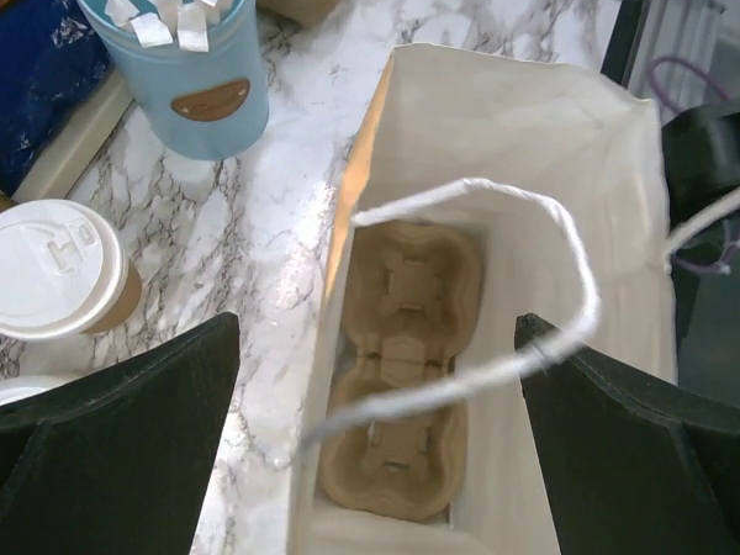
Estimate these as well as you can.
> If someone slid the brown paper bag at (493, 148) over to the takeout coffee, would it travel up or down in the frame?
down
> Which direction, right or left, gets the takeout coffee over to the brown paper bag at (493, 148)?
right
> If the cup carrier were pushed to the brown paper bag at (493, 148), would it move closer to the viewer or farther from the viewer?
closer
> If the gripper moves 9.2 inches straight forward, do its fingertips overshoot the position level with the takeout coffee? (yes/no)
Yes
